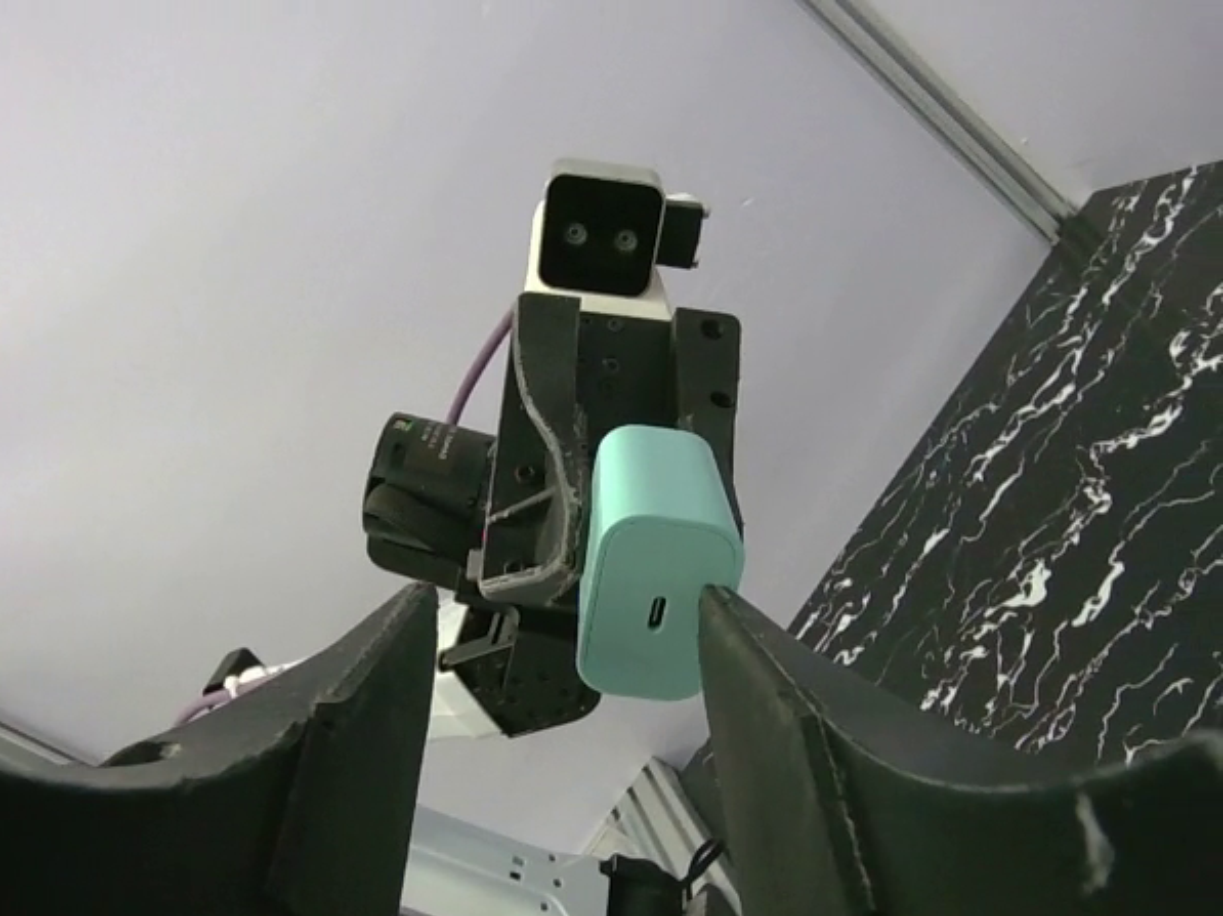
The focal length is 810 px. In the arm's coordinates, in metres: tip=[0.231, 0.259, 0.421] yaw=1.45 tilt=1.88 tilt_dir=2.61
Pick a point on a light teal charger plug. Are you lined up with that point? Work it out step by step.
Light teal charger plug: at (664, 542)
Going straight down, the gripper lands at: (604, 631)
Gap right in the picture ~ 0.021 m
Gap up in the picture ~ 0.001 m
Picture right, in the arm's axes = (cos(yaw), sin(yaw)) = (cos(1.45), sin(1.45)) = (0.121, 0.993)
Picture up, in the arm's axes = (-sin(yaw), cos(yaw)) = (-0.993, 0.121)
Move = gap right * picture right + gap up * picture up = 0.021 * (0.121, 0.993) + 0.001 * (-0.993, 0.121) = (0.002, 0.021) m
New position = tip + move = (0.231, 0.259) + (0.002, 0.021) = (0.233, 0.280) m
Distance to move = sqrt(0.002**2 + 0.021**2) = 0.021 m
Lined up (within 0.02 m)? 0.021 >= 0.02, so no
